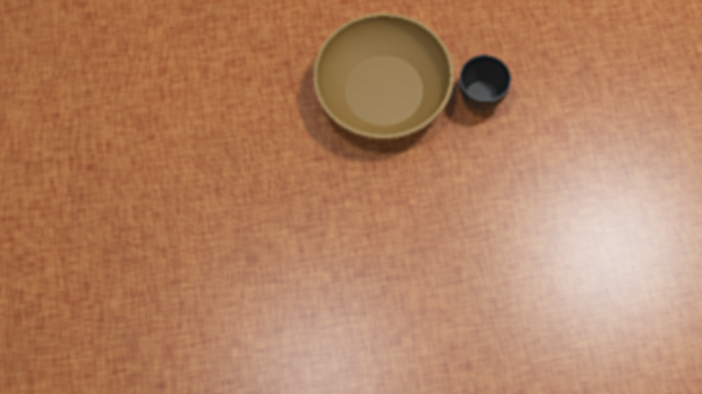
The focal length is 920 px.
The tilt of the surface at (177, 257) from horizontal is 0°.
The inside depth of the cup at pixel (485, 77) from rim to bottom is 1.5in.
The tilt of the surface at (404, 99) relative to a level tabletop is 0°.
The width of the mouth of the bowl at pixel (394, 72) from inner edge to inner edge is 4.9in.
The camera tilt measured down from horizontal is 70°.
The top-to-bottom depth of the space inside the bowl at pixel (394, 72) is 1.4in.
